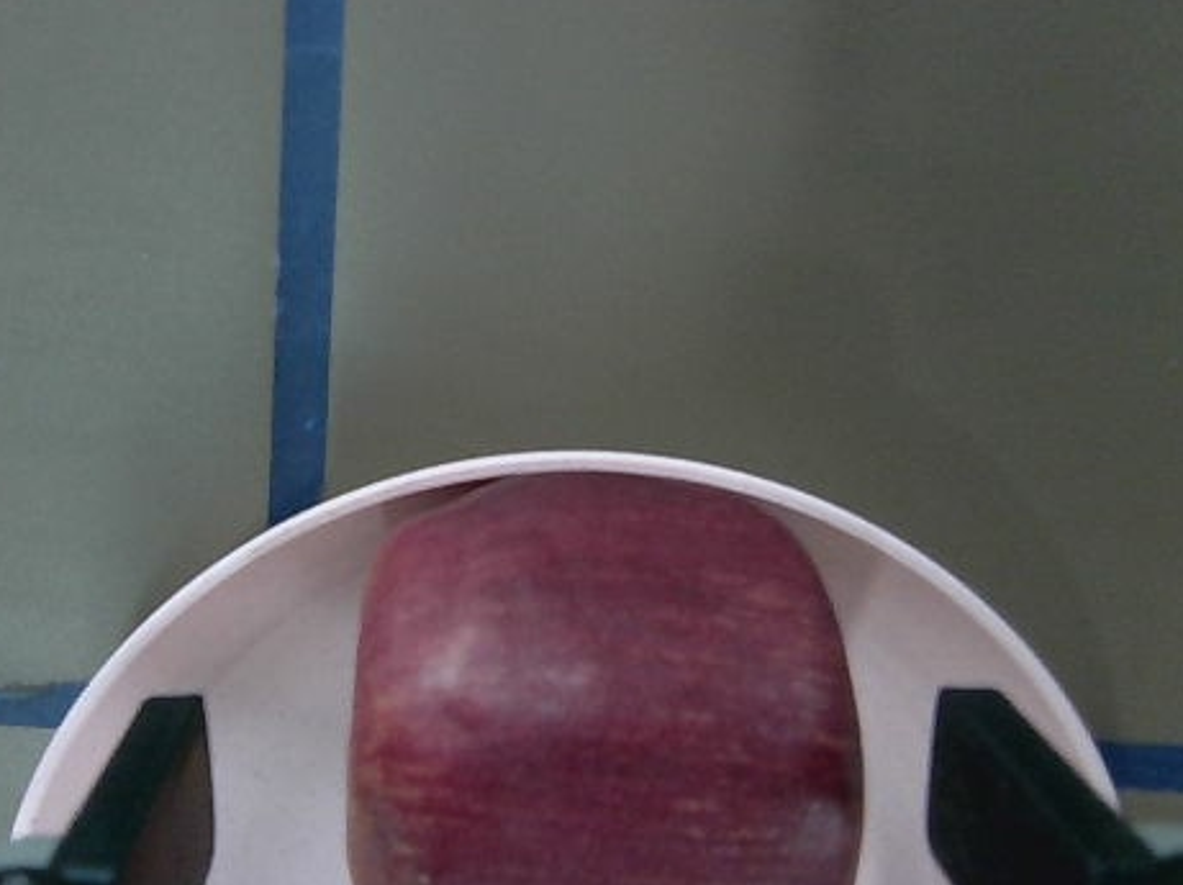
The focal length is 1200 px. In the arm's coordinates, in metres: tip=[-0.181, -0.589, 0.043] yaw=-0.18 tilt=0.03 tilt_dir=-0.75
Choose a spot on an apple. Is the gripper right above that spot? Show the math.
Apple: pixel (604, 811)
Going straight down, the gripper lands at: (566, 725)
Gap right in the picture ≈ 0.003 m
Gap up in the picture ≈ -0.002 m
Picture right, in the arm's axes = (cos(yaw), sin(yaw)) = (cos(-0.18), sin(-0.18)) = (0.984, -0.179)
Picture up, in the arm's axes = (-sin(yaw), cos(yaw)) = (0.179, 0.984)
Move = gap right × picture right + gap up × picture up = 0.003 × (0.984, -0.179) + (-0.002) × (0.179, 0.984) = (0.003, -0.003) m
Target = tip + move = (-0.181, -0.589) + (0.003, -0.003) = (-0.178, -0.592) m
Length of the move = √(0.003² + (-0.003)²) = 0.004 m
Lined up (within 0.02 m)? 0.004 < 0.02, so yes
